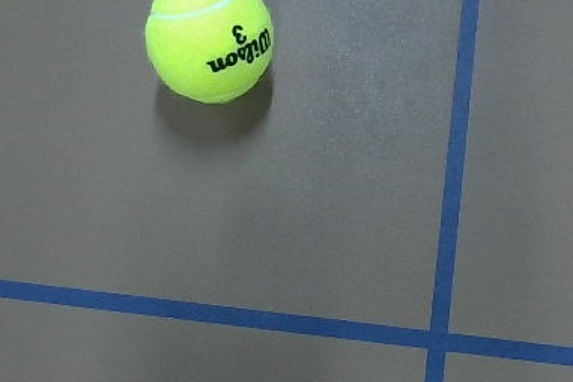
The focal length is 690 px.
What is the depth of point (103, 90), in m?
0.416
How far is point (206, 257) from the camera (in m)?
0.397
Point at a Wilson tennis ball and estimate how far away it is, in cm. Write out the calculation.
Position in the image: (211, 36)
Opposite edges: (145, 37), (274, 37)
Size in pixels = 274 - 145 = 129 px
Real size ≈ 6.8 cm
Depth = focal length * real size / size in pixels = 690 * 6.8 / 129 = 36.4 cm
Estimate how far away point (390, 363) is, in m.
0.382
